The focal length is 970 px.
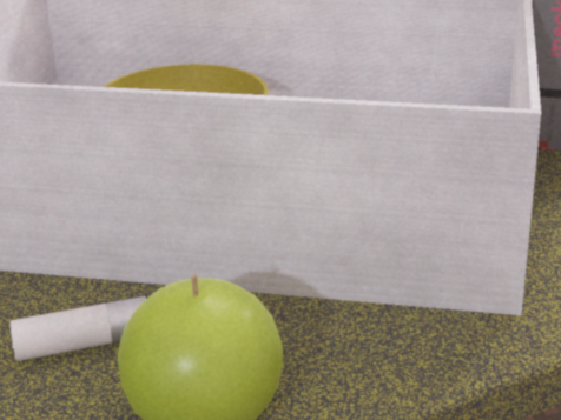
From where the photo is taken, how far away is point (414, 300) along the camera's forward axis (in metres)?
0.537

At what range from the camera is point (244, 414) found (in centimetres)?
42.6

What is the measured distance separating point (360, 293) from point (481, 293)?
67mm

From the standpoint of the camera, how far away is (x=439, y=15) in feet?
2.481

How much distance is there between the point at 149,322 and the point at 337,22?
0.417 m

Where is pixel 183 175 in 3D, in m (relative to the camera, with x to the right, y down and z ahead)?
(-0.053, -0.019, 0.528)

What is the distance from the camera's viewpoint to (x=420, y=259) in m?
0.523

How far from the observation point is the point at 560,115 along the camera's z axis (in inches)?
27.17

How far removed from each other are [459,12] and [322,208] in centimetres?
30.2

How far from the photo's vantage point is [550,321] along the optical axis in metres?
0.521

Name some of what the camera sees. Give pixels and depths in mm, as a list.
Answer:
- battery (71, 328): 502 mm

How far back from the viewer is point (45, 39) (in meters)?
0.824

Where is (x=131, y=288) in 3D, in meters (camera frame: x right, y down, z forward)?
(-0.086, 0.045, 0.564)

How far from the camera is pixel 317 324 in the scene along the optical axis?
0.527 metres
